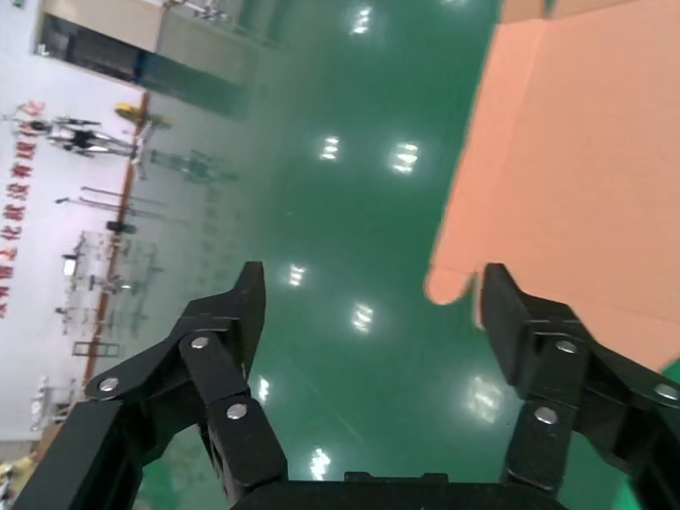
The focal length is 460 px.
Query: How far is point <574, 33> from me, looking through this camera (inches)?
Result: It's roughly 15.0 inches from the lens.
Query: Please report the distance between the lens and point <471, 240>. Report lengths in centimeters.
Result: I'd say 42.7 centimeters.
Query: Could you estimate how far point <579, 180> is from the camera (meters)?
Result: I'd say 0.356 meters.
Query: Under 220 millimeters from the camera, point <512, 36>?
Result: Nope.
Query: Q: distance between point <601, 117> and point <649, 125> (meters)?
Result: 0.036 meters
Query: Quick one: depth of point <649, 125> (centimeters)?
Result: Looks like 32.1 centimeters.
